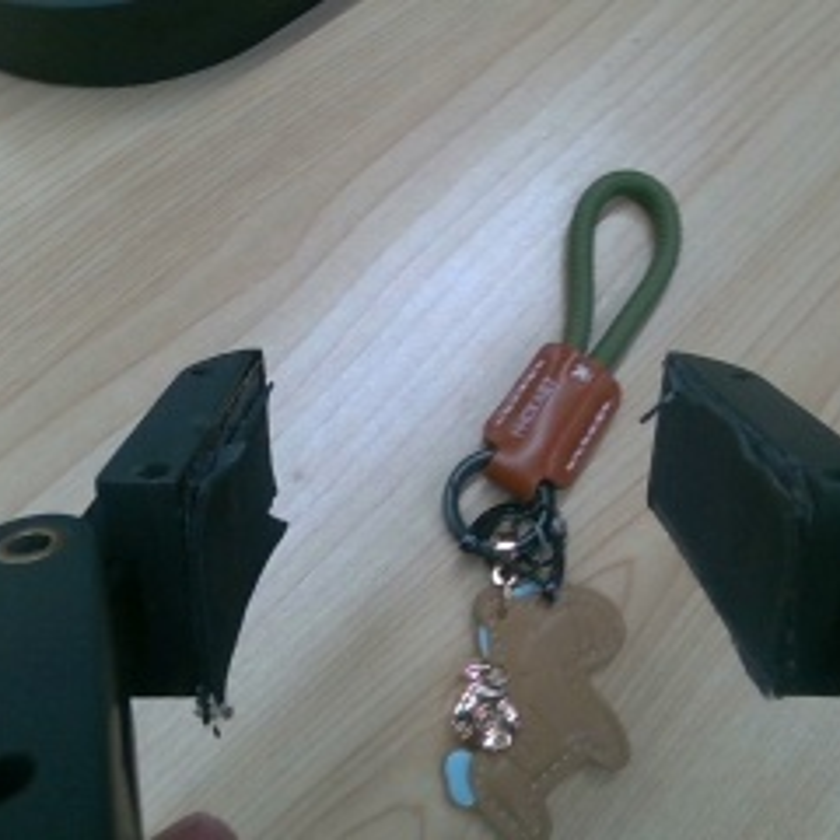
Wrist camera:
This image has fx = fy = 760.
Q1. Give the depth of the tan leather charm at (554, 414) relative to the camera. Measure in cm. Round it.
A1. 19 cm.

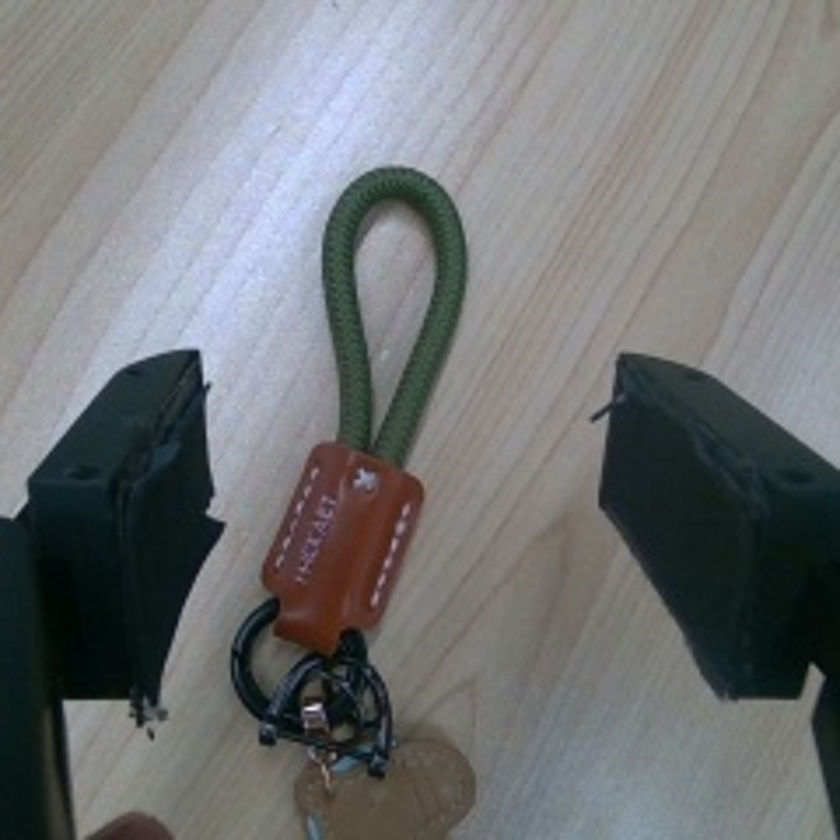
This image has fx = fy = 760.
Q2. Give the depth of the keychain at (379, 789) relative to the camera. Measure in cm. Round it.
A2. 15 cm.

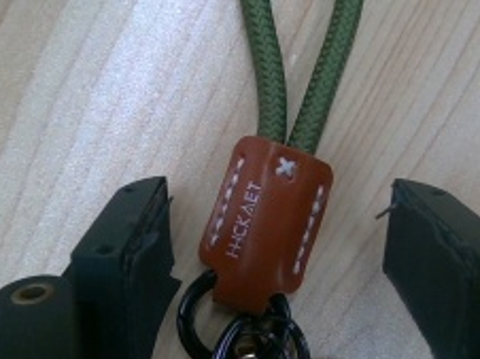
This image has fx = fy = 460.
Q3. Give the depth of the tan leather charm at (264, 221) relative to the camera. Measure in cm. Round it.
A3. 11 cm.

